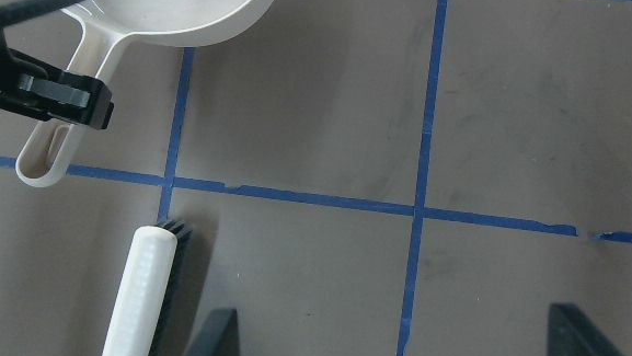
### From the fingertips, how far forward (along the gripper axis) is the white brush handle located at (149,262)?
27 cm

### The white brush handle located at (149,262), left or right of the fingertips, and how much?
left by 19 cm

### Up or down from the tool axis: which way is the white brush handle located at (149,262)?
down

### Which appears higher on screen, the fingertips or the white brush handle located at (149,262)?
the white brush handle located at (149,262)

